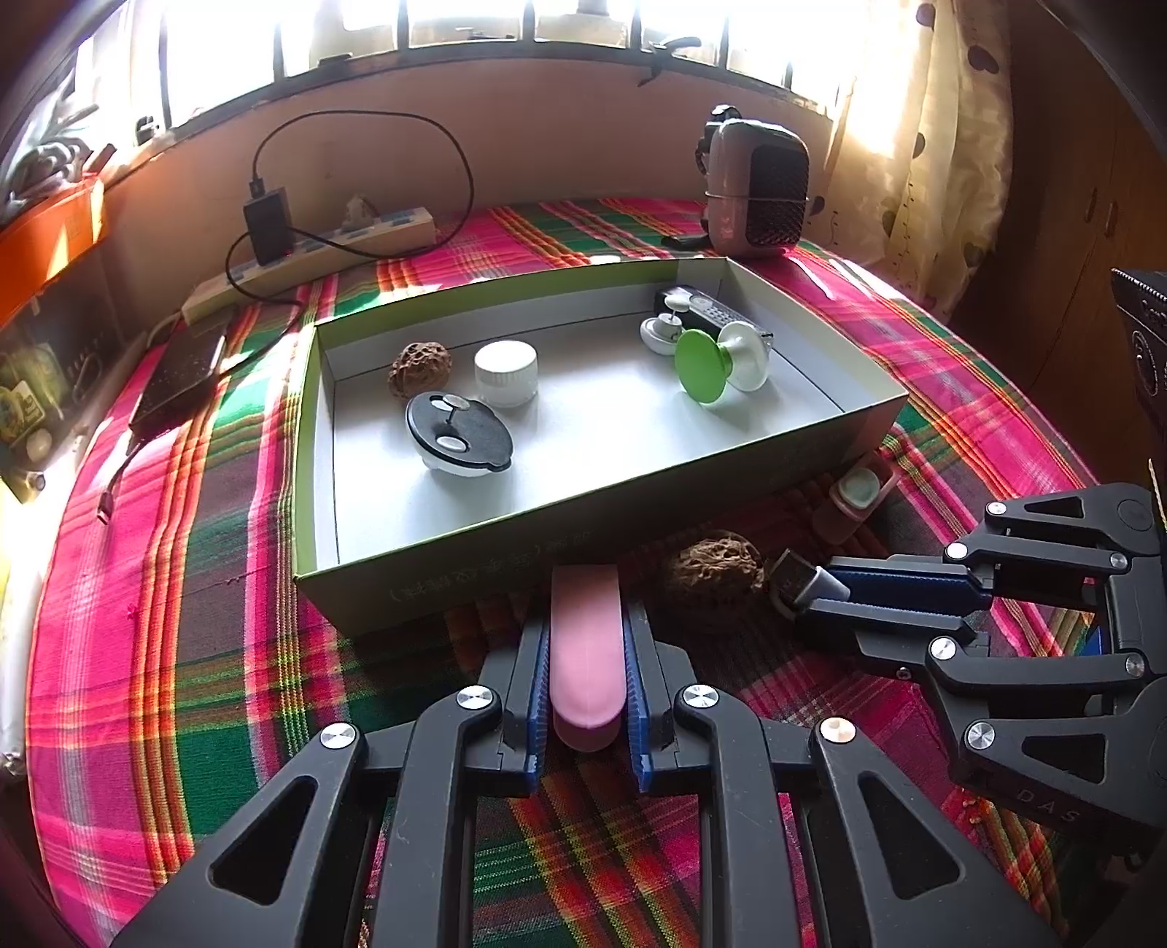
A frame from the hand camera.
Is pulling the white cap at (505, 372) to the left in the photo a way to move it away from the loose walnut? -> yes
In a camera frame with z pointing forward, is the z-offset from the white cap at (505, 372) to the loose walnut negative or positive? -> negative
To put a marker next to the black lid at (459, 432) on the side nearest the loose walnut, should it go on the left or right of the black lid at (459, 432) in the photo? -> right
